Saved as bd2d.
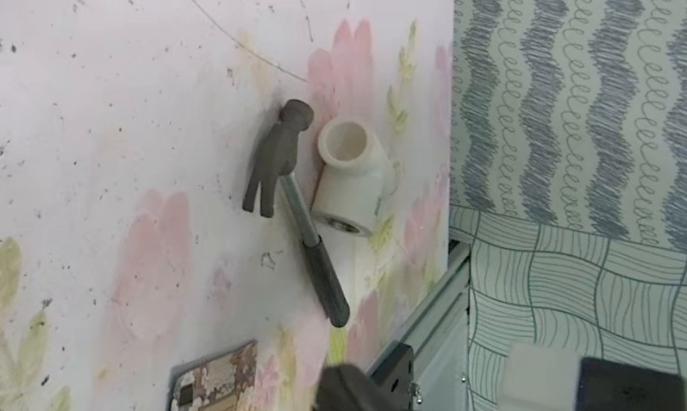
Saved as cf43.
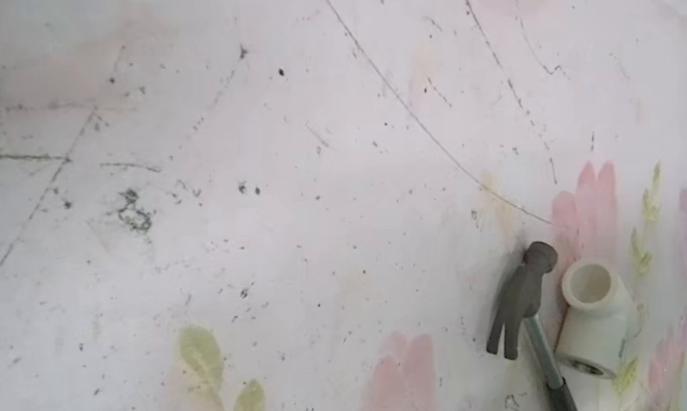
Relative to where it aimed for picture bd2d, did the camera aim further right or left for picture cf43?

Left.

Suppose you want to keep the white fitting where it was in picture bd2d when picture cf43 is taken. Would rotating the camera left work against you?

Yes.

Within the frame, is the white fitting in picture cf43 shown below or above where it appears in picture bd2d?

Below.

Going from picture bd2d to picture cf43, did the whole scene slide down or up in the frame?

Down.

